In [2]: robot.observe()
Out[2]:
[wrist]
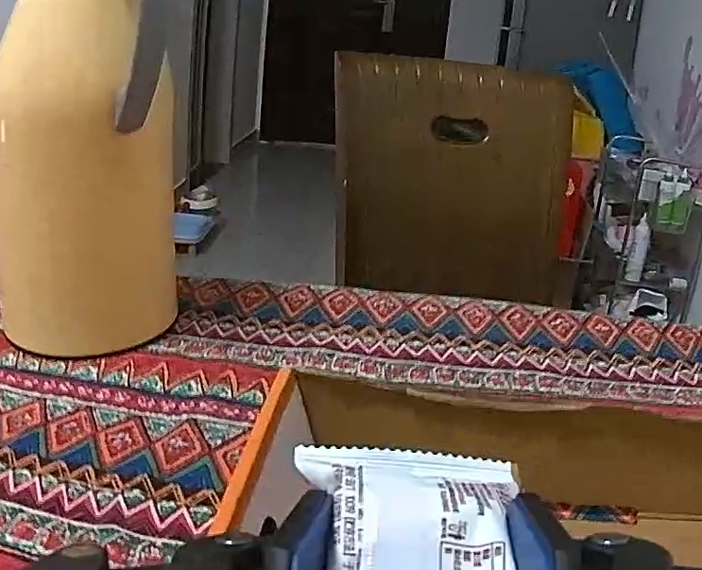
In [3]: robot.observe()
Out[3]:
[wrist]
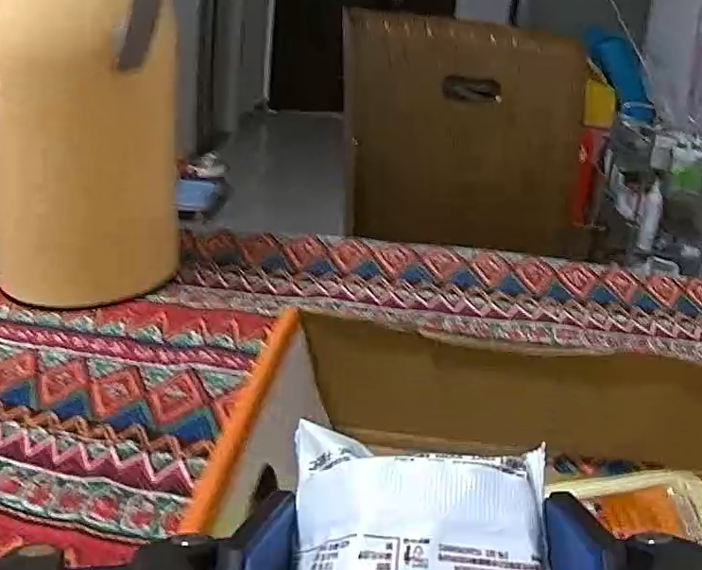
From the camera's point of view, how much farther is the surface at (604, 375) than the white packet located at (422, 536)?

around 184 mm

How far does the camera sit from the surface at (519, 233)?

around 1090 mm

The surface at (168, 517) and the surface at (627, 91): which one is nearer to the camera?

the surface at (168, 517)

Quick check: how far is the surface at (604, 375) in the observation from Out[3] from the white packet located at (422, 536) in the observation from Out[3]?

around 210 mm

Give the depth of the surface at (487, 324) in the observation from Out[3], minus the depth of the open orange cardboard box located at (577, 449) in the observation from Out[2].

134 mm

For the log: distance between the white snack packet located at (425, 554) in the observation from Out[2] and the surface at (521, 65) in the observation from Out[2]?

around 2870 mm

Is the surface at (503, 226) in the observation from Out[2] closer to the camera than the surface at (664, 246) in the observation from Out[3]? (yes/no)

yes

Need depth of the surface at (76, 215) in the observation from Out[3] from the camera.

around 421 mm

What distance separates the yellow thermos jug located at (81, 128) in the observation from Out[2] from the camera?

around 410 mm

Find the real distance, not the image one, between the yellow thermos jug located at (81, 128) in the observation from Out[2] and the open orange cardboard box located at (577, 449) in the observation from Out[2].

around 341 mm

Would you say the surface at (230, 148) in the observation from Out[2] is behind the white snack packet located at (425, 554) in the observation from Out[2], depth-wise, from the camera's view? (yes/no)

yes

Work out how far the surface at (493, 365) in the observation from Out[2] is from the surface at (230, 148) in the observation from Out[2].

around 3683 mm

